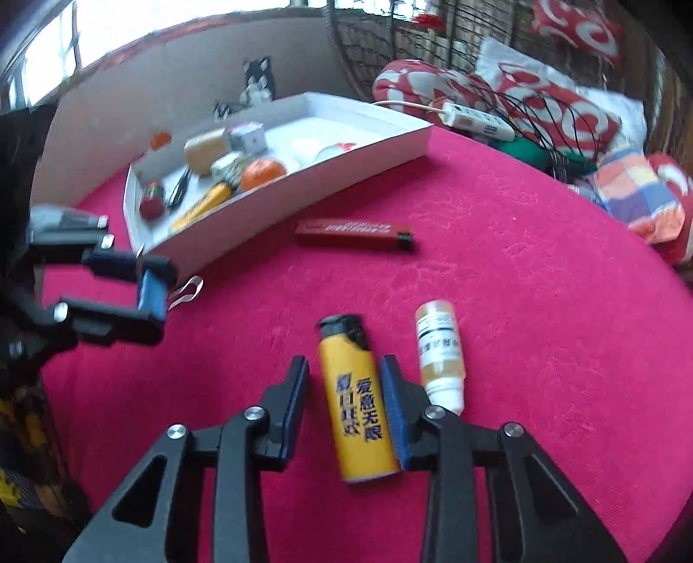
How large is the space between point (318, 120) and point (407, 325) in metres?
0.316

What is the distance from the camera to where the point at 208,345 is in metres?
0.121

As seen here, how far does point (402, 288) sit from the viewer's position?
5.48 inches

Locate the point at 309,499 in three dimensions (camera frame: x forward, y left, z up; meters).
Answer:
(0.082, 0.015, -0.084)

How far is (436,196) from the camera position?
192 mm

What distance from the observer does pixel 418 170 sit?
217mm

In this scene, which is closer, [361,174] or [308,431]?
[308,431]

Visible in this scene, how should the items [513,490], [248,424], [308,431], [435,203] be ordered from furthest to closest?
[435,203], [308,431], [248,424], [513,490]

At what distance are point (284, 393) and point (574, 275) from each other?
0.203 metres

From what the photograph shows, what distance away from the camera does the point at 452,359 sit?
9.6 cm

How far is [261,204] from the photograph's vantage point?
0.150 m

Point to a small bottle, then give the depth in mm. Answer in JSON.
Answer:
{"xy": [440, 354], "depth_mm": 96}

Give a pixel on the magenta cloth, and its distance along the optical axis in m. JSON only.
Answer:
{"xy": [519, 303], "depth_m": 0.131}

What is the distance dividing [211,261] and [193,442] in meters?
0.120

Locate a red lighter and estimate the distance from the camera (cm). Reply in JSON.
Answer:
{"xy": [353, 231], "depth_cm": 15.0}

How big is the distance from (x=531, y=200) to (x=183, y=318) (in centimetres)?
29.3

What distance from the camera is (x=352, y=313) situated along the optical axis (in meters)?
0.120

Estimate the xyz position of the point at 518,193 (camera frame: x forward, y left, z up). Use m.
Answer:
(0.200, -0.164, 0.092)

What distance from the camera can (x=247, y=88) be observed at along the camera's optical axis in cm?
34.0

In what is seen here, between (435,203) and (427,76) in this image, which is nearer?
(435,203)
